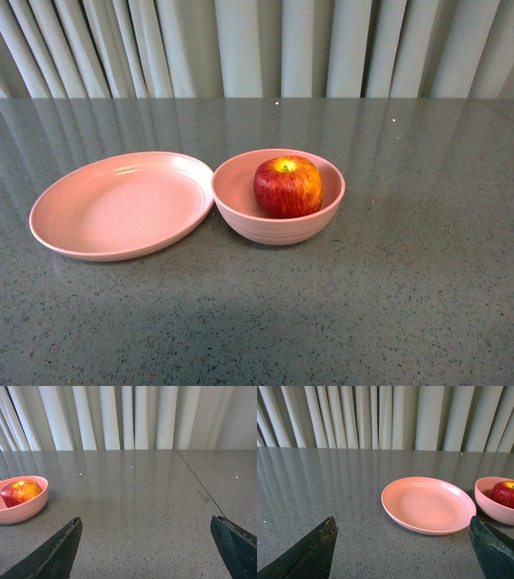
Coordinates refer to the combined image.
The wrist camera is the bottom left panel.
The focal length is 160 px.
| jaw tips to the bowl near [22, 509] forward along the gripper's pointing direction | 5.9 inches |
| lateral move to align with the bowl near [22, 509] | 8.0 inches to the left |
